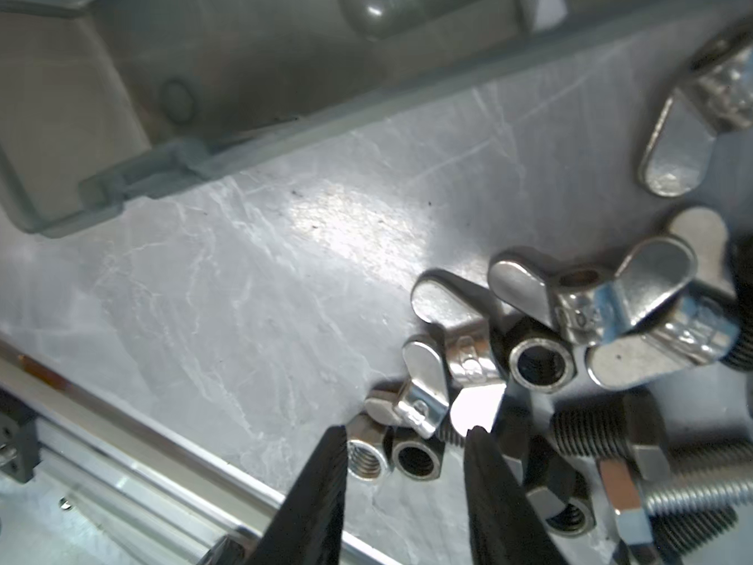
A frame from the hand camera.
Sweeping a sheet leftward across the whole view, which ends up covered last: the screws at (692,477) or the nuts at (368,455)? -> The nuts.
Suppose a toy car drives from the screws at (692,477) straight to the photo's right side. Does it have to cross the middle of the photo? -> No.
